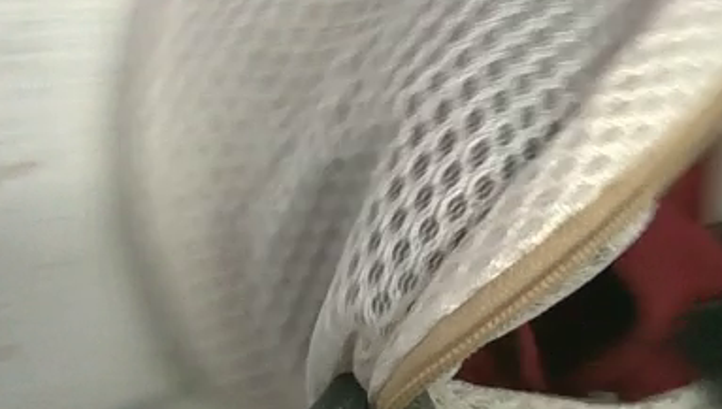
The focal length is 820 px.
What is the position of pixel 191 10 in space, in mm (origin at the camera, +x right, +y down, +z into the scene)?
(-33, -37, 166)

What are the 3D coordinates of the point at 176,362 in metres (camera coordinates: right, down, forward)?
(-0.040, 0.035, 0.178)

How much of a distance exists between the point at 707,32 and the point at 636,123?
1.5cm

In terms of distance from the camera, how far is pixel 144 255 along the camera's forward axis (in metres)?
0.171

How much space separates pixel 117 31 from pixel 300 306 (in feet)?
0.229

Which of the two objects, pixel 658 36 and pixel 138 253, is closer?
pixel 658 36

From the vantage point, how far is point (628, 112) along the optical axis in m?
0.114

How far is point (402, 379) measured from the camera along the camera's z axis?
119 mm

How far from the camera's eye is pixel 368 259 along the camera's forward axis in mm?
128

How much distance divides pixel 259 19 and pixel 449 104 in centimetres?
4.9

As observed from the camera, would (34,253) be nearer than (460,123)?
No

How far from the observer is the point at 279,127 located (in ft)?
0.487

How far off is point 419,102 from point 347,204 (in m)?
0.020

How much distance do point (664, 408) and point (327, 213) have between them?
0.266ft

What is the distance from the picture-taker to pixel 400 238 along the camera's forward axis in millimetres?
125

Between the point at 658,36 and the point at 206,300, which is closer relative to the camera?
the point at 658,36

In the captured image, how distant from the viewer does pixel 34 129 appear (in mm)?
158

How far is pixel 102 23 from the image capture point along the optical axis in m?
0.168

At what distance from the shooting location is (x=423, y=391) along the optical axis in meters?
0.126

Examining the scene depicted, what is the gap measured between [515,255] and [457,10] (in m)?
0.042

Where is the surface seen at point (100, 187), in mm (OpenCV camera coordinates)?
(-52, -3, 167)

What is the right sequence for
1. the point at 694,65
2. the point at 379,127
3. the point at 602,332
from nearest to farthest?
the point at 694,65 → the point at 379,127 → the point at 602,332

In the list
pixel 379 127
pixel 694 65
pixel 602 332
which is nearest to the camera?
pixel 694 65
